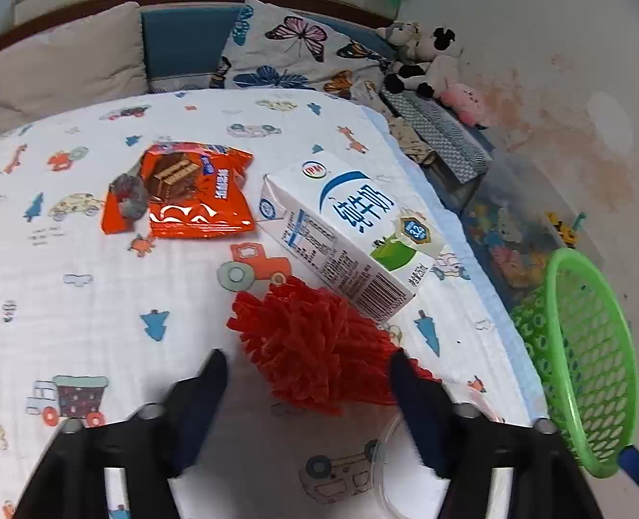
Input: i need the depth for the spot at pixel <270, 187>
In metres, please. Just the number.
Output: 0.166
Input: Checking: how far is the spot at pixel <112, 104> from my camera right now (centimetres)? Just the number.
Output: 24.7
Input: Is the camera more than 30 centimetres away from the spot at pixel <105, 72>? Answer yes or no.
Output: Yes.
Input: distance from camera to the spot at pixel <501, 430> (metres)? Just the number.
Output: 0.061
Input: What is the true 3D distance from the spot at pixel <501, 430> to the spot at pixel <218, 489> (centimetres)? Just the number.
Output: 12.0
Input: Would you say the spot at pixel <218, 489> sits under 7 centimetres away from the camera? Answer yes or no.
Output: No.
